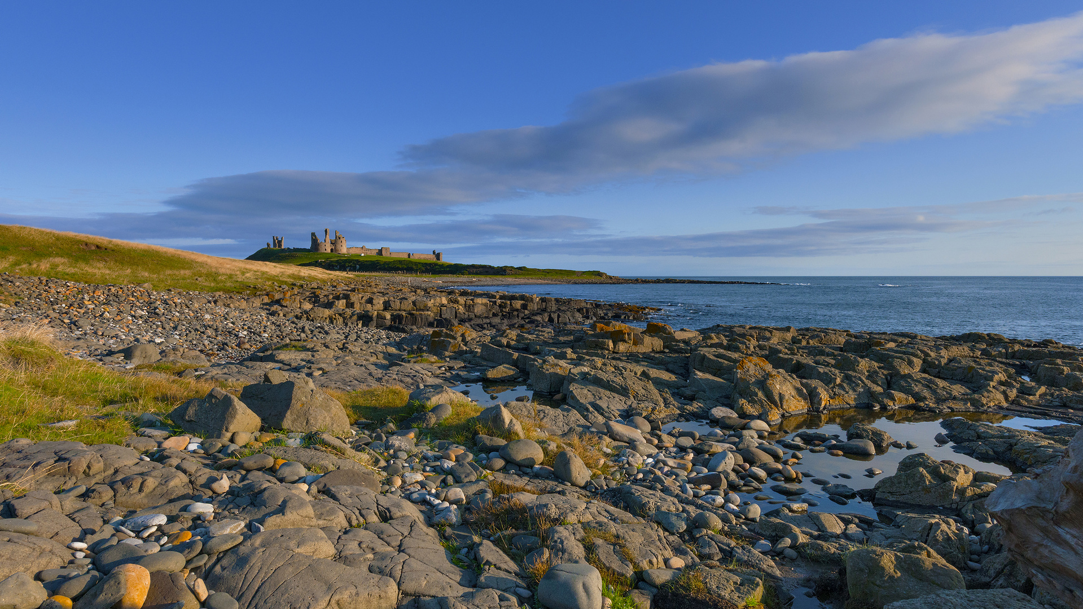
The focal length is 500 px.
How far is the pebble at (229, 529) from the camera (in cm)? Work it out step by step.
Opposite edges: (208, 529), (245, 524)
Physical span ~ 34.8 cm
Span in the image = sqrt((245 - 208)**2 + (529 - 524)**2) = 37 px
Distance = focal length * physical span / span in the image = 500 * 34.8 / 37 = 470.3 cm
